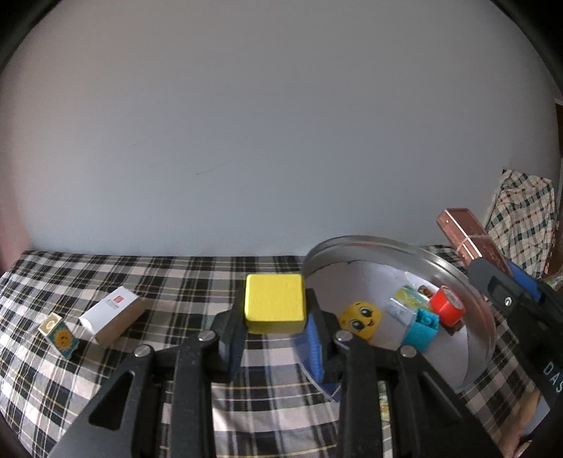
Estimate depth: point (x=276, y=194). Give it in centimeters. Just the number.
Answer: 33.2
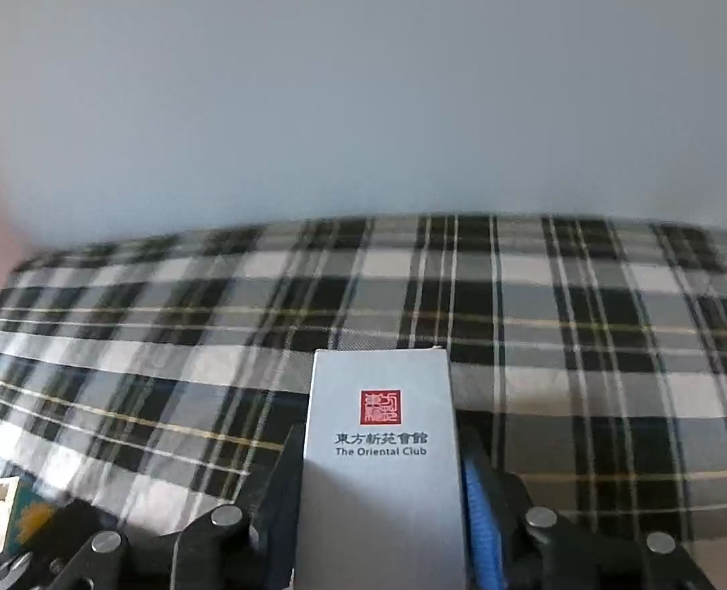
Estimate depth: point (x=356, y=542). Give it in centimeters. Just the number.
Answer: 7.8
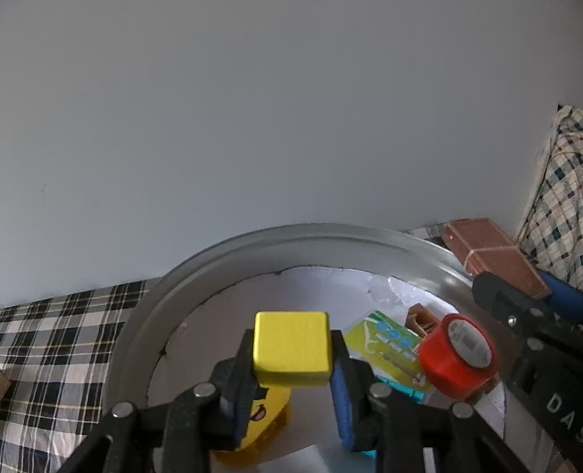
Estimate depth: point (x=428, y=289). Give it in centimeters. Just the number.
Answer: 22.9
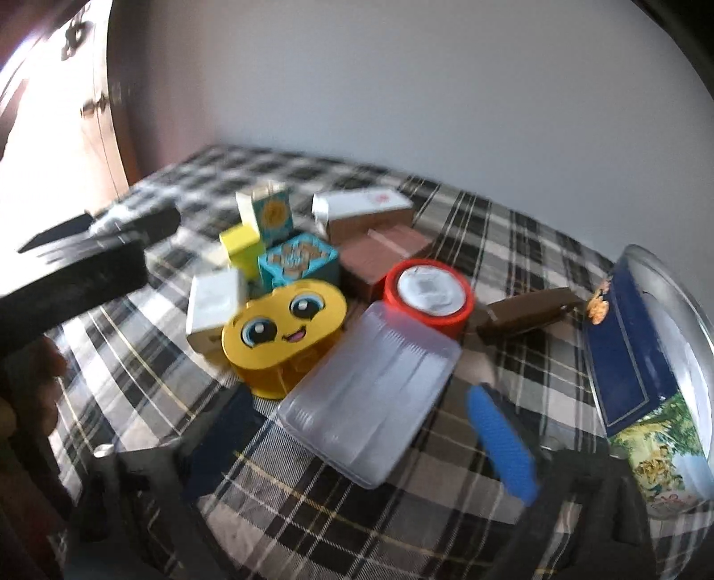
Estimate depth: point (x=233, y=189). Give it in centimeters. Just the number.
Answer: 26.6
